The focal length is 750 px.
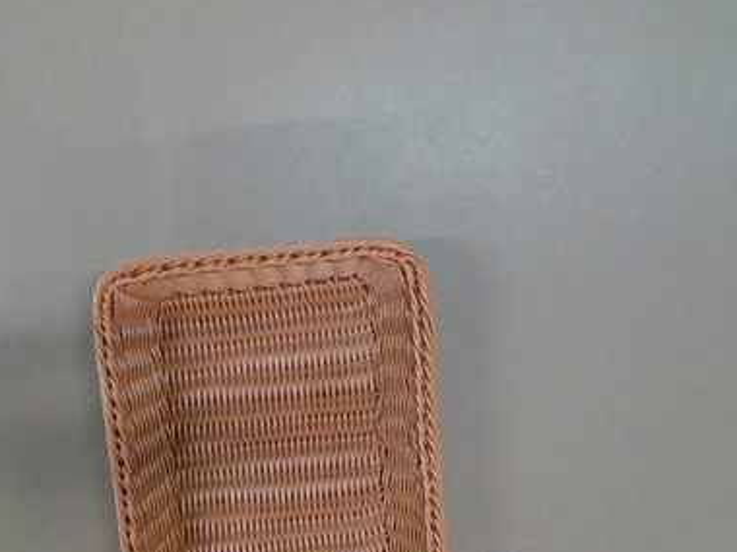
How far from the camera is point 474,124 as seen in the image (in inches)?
23.48

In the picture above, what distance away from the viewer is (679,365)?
62.5cm

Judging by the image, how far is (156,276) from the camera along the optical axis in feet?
1.771

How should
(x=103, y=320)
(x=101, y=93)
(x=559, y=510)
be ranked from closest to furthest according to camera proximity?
1. (x=103, y=320)
2. (x=101, y=93)
3. (x=559, y=510)

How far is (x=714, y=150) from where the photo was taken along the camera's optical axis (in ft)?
2.007

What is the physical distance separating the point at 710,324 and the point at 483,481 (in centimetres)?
22.2

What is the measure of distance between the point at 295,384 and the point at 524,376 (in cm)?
18.5

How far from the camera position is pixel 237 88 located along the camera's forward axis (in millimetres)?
580

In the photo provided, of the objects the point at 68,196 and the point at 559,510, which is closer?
the point at 68,196

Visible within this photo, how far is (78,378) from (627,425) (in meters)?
0.450

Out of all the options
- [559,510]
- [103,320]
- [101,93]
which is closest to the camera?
[103,320]

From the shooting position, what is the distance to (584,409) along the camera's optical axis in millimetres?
623

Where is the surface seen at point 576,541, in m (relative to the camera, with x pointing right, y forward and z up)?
(0.173, 0.632, -0.223)

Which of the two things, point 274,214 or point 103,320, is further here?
point 274,214

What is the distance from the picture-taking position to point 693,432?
631 millimetres

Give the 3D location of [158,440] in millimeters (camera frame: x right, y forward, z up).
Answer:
(-167, 581, -131)

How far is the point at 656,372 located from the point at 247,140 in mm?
378

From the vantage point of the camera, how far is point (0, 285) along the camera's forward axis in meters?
0.580

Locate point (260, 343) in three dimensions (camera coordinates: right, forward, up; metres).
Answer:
(-0.087, 0.597, -0.055)

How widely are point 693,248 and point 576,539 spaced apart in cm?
25.6

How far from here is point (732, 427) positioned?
633mm

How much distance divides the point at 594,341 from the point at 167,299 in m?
0.344

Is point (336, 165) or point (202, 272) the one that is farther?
point (336, 165)
